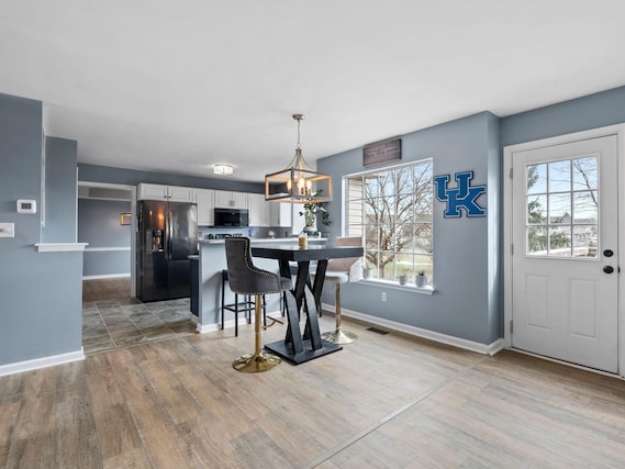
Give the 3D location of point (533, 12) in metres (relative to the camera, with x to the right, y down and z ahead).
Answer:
(1.24, -1.24, 1.76)

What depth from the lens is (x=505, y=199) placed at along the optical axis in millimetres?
3249

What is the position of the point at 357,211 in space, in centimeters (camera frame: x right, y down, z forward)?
(67, -34, 476)

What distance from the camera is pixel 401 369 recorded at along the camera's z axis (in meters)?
2.78

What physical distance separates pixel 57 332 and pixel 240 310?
5.43ft

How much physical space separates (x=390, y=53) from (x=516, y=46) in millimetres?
817

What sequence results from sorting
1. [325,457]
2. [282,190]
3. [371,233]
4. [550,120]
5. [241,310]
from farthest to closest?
[282,190]
[371,233]
[241,310]
[550,120]
[325,457]

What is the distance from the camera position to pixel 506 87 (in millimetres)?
2637

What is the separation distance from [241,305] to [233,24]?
3.13 metres

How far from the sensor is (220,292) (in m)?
4.06

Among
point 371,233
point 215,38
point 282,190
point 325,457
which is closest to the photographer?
point 325,457

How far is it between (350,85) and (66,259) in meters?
3.03

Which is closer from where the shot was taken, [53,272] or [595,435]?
[595,435]

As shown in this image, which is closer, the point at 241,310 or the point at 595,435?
the point at 595,435

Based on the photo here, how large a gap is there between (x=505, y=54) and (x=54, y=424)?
3.80 metres

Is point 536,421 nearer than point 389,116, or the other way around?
point 536,421

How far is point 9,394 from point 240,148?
3502mm

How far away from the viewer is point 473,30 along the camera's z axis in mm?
1920

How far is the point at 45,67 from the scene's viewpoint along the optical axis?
2.46m

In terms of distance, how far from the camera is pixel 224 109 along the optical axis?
10.6 feet

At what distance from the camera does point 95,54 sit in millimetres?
2271

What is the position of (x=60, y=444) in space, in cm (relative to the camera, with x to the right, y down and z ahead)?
(-141, 118, 188)

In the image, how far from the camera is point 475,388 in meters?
2.44
